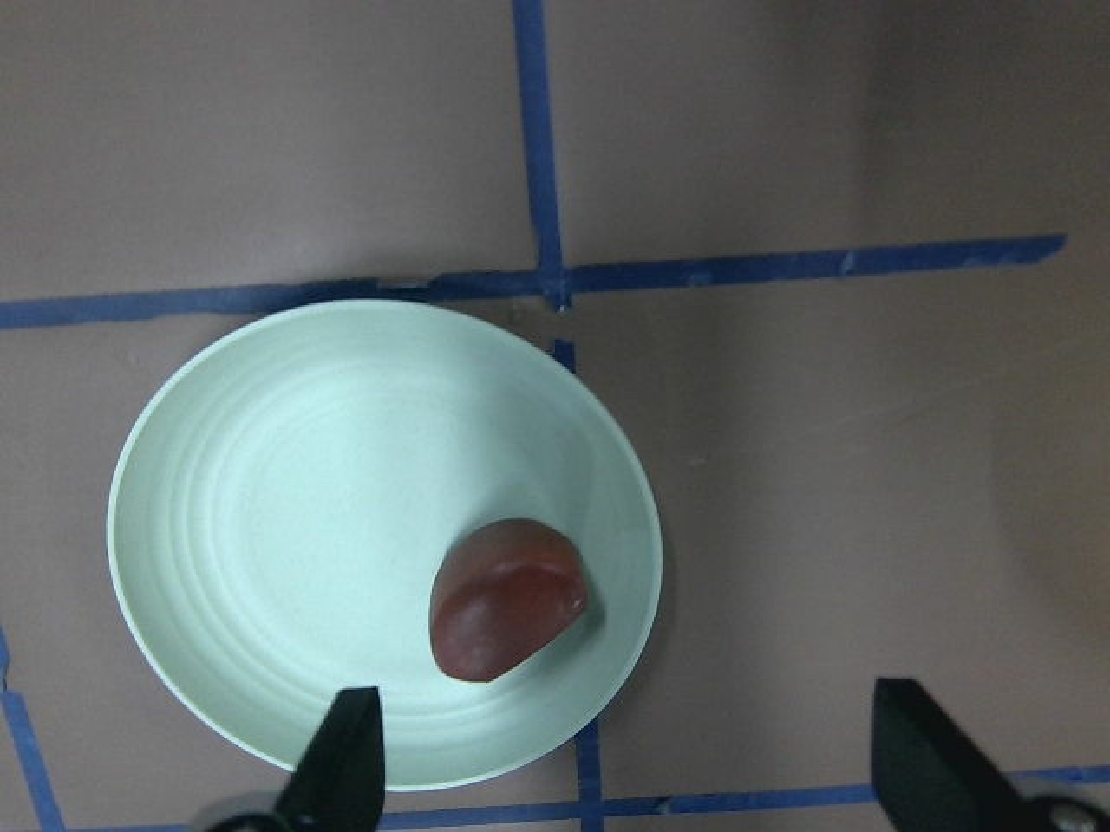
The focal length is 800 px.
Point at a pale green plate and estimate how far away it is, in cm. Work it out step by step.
Position in the image: (302, 475)
Edges: (113, 485), (656, 599)
Size in the image = √((656 - 113)² + (599 - 485)²) = 555 px
Real size ≈ 19.8 cm
Depth = focal length × real size / size in the image = 800 × 19.8 / 555 = 28.5 cm
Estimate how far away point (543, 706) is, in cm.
32.6
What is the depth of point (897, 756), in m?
0.137
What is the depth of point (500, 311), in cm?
29.4
